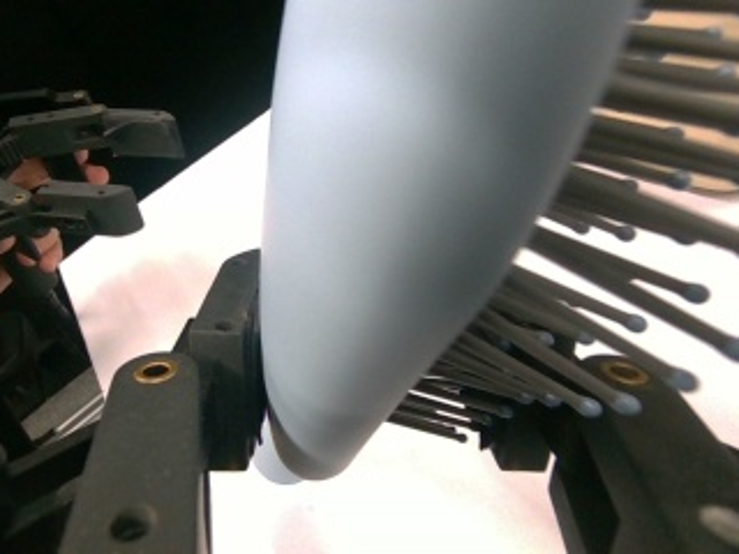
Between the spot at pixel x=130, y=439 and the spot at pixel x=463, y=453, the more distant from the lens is the spot at pixel x=463, y=453.
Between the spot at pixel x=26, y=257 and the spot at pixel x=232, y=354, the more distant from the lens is the spot at pixel x=26, y=257.
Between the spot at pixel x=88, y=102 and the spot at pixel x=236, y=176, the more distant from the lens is the spot at pixel x=236, y=176.
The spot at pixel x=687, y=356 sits 21.4 cm from the camera.
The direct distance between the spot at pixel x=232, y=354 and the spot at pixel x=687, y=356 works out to 20.2 cm.
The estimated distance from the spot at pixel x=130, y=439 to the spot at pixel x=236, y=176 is 39.9 cm.
